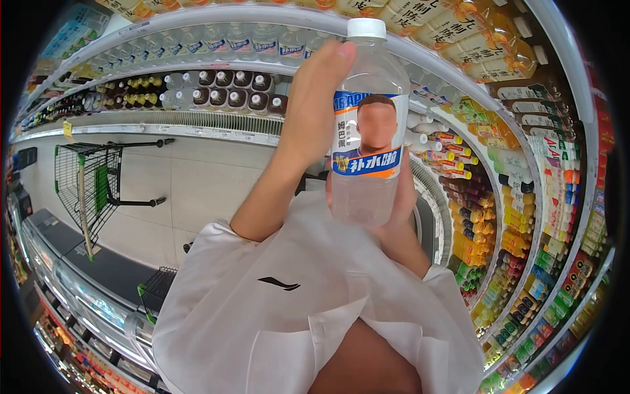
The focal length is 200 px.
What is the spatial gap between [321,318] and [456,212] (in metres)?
1.32

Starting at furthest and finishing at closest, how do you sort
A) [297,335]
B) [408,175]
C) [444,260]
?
[444,260] > [408,175] > [297,335]

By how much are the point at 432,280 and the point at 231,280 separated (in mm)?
355

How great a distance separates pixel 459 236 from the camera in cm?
115.1

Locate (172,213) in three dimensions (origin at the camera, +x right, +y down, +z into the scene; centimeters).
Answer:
(-114.7, 13.5, 135.9)

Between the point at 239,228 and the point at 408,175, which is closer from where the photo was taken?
the point at 408,175

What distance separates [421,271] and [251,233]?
0.992 feet

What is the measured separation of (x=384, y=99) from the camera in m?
0.12

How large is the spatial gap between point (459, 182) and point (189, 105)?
53.68 inches

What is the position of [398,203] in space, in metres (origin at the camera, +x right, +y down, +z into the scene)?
(0.091, 0.007, 0.203)

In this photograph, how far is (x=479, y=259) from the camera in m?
1.04

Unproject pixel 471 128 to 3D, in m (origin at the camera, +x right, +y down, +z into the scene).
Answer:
(0.623, -0.268, 0.572)

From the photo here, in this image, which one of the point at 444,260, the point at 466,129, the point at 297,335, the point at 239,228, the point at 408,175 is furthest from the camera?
the point at 444,260

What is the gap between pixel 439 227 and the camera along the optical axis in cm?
118.6

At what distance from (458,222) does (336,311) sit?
1.35 meters

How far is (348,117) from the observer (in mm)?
138

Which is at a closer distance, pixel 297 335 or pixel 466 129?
pixel 297 335

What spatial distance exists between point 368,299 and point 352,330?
0.05 meters

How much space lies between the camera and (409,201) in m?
0.20

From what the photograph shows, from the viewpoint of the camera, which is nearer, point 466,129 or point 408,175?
point 408,175

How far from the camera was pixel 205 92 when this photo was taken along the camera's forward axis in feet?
2.18

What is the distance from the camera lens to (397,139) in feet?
0.46

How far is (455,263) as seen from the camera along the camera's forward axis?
49.20 inches
